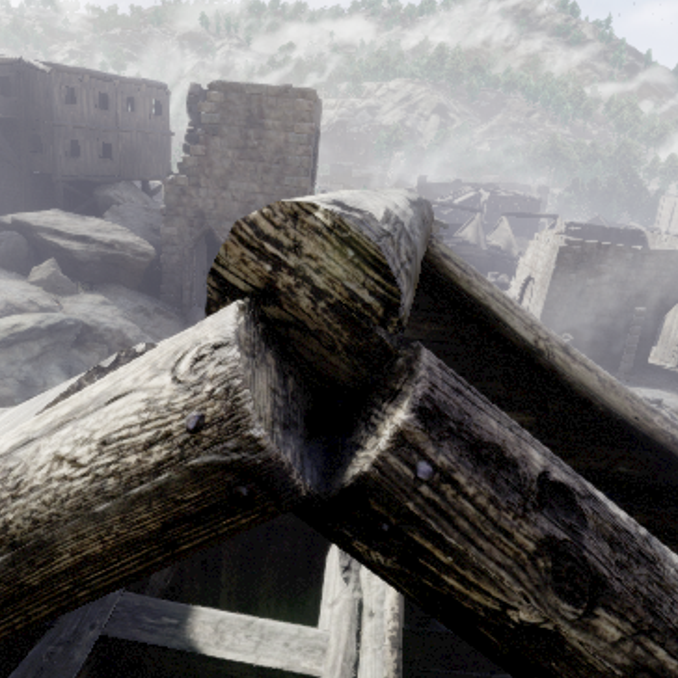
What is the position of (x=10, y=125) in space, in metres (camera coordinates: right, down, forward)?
(-18.26, -11.83, 32.80)

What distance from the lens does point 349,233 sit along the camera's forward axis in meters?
1.23

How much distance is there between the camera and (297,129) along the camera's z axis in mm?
23745

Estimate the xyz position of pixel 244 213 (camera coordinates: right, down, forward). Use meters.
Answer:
(-3.94, -5.24, 24.81)

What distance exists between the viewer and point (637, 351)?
3521 cm

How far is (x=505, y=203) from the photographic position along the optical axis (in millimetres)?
65240

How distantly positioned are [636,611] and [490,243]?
57100mm

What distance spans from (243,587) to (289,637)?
3301mm

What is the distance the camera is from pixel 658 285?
3408 cm

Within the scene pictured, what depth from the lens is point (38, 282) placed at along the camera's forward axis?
21.9 metres

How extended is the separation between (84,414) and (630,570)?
1.13m

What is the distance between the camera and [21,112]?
3211cm

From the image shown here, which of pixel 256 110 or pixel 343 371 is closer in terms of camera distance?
pixel 343 371

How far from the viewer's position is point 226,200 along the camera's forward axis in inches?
971

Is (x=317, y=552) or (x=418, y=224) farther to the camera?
(x=317, y=552)

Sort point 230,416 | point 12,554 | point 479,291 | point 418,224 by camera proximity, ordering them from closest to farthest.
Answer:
point 230,416 < point 12,554 < point 418,224 < point 479,291

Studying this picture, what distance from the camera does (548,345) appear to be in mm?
5789

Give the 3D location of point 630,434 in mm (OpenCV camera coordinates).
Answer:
(2880, 950, 5958)

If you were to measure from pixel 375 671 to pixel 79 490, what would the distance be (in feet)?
11.5

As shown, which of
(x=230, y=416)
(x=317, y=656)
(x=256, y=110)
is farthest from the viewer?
(x=256, y=110)

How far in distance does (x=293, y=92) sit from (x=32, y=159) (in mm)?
17864

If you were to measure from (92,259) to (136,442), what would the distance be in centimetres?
2486

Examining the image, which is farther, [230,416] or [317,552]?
[317,552]
